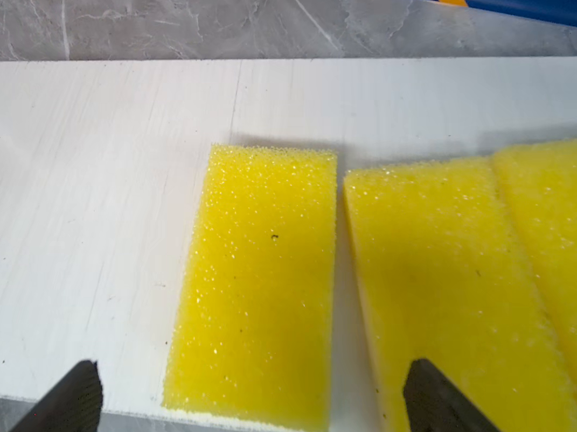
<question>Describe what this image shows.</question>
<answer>Yellow sponges lie side by side on a white board over a grey marbled surface, with two dark gripper tips at the bottom and something blue at the top right.</answer>
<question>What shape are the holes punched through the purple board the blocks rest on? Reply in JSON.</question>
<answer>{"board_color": "white", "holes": null, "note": "The board is white, not purple, and no punched holes are visible in it."}</answer>
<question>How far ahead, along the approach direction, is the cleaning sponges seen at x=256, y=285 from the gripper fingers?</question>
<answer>about 61 millimeters</answer>
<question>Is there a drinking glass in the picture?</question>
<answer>No, there isn't one.</answer>
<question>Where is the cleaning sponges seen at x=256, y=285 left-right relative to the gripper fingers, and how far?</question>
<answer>right 1 millimeter</answer>
